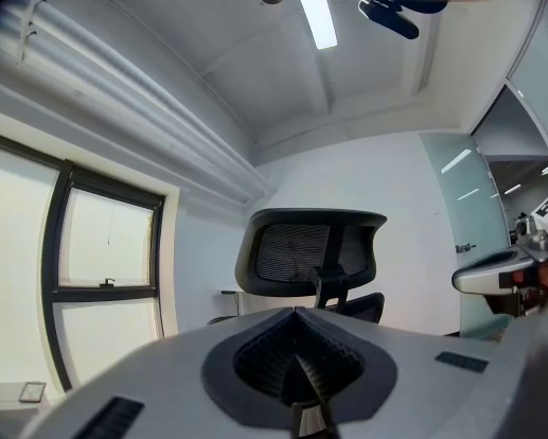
[INFO] measured depth of pixel (224,197): 1.9 metres
[INFO] deeper object, pixel (176,187) vs pixel (272,130): pixel (272,130)
[INFO] line length pixel (330,110) to pixel (179,177): 2.2 metres
[INFO] pixel (182,269) depth estimate: 1.2 metres
[INFO] more remote of pixel (179,177) and pixel (330,110): pixel (330,110)
[INFO] pixel (267,87) z distance from camera: 1.8 metres
